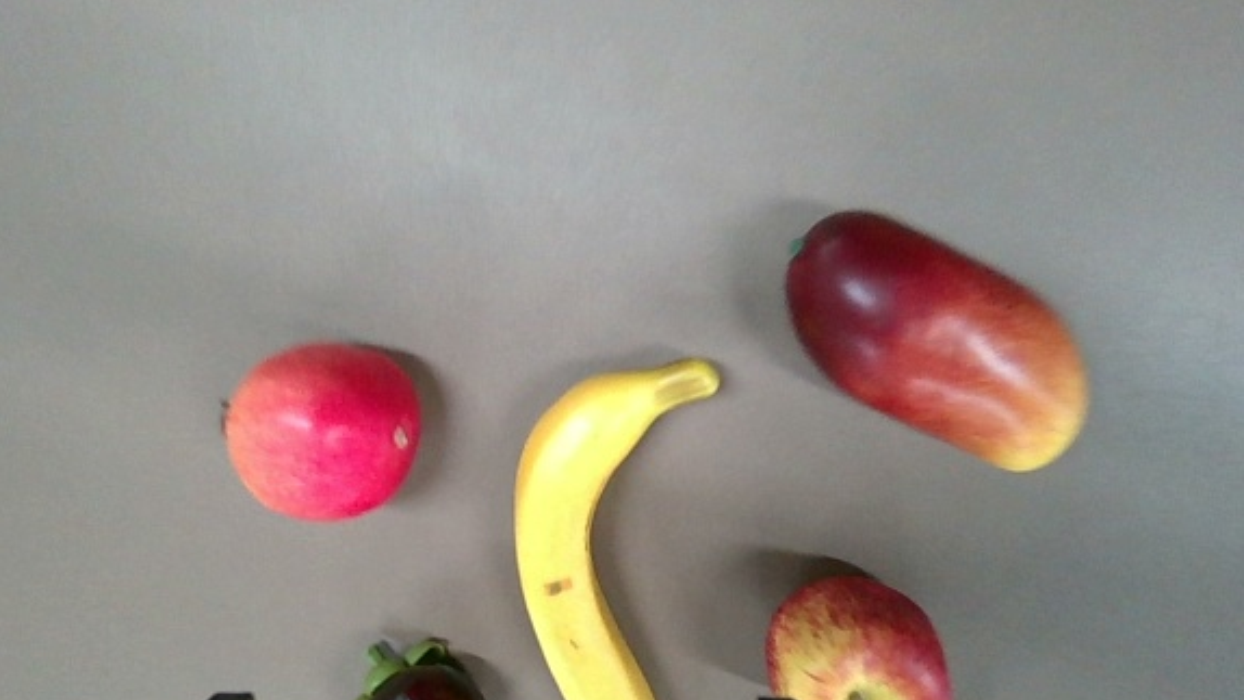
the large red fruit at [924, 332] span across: 6.0 centimetres
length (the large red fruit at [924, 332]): 11.8 centimetres
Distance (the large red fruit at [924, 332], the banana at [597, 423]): 12.4 centimetres
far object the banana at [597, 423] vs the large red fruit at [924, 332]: the banana
